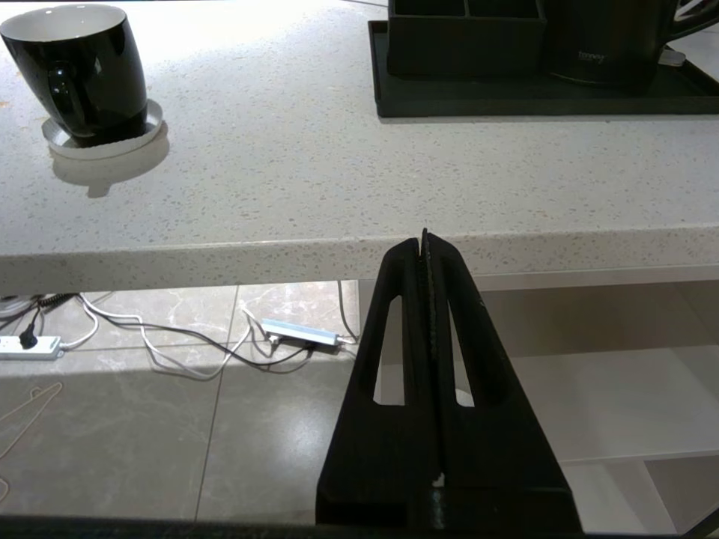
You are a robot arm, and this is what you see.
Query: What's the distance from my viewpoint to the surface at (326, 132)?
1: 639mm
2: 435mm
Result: 2
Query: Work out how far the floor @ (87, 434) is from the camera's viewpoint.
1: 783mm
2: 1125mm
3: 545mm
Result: 2
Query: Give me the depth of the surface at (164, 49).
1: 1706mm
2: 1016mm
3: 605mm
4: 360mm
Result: 3
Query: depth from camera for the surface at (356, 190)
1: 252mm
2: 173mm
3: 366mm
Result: 3
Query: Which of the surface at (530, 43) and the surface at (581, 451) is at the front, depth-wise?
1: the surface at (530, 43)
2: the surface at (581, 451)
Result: 1
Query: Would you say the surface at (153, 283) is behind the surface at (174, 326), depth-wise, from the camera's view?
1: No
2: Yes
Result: 1
